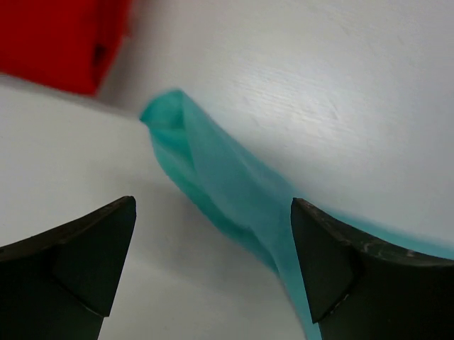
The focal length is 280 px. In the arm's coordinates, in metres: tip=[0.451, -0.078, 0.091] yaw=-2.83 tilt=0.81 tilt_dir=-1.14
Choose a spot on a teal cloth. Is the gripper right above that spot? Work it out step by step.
Teal cloth: at (243, 196)
Spot straight below the gripper: (227, 186)
Offset right in the image: about 0.013 m
Offset up in the image: about -0.007 m
Image right, in the arm's axes = (cos(yaw), sin(yaw)) = (cos(-2.83), sin(-2.83)) = (-0.952, -0.307)
Image up, in the arm's axes = (-sin(yaw), cos(yaw)) = (0.307, -0.952)
Move = offset right * image right + offset up * image up = 0.013 * (-0.952, -0.307) + (-0.007) * (0.307, -0.952) = (-0.015, 0.003) m
Target = tip + move = (0.451, -0.078) + (-0.015, 0.003) = (0.436, -0.075) m
Length of the move = sqrt((-0.015)^2 + 0.003^2) = 0.015 m
Lined up (within 0.02 m)? 0.015 < 0.02, so yes
